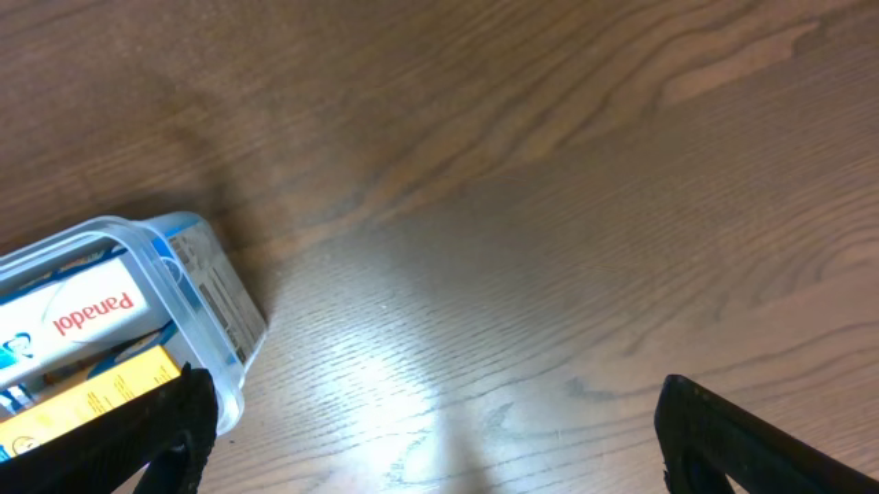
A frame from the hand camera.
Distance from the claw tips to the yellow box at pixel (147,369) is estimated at 22.5 centimetres.
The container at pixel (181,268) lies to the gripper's left.
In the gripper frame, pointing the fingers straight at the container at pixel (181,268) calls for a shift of 14.7 centimetres left and 4.7 centimetres down.
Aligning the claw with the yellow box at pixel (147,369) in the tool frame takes 16.2 centimetres left and 9.5 centimetres down.
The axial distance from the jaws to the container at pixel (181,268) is 15.3 centimetres.
